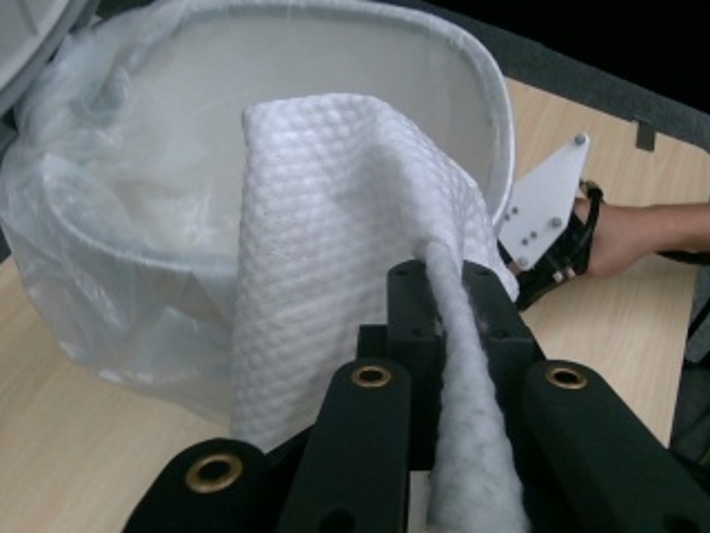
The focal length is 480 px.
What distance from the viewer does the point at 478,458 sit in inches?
2.54

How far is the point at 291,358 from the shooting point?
14.1 cm

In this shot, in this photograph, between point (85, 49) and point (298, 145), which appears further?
point (85, 49)

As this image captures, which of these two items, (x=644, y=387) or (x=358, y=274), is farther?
(x=644, y=387)

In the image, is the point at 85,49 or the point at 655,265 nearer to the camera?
the point at 85,49

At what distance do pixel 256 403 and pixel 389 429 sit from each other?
0.091 metres

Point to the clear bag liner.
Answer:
[92, 243]

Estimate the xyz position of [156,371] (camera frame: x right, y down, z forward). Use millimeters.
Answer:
(-97, 52, 246)

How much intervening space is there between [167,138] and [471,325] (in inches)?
9.83

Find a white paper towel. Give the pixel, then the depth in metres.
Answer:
(353, 238), 0.149 metres

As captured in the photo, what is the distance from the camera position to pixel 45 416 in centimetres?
39.9

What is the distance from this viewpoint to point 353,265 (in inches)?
5.79

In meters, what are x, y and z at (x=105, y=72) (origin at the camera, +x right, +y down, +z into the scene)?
(-0.115, -0.090, 0.233)

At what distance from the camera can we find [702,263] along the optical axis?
1.295ft

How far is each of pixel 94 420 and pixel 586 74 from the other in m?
1.710

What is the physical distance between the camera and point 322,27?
281 millimetres

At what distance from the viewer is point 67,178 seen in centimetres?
21.1

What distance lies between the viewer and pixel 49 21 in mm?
218

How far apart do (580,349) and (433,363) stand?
395 mm
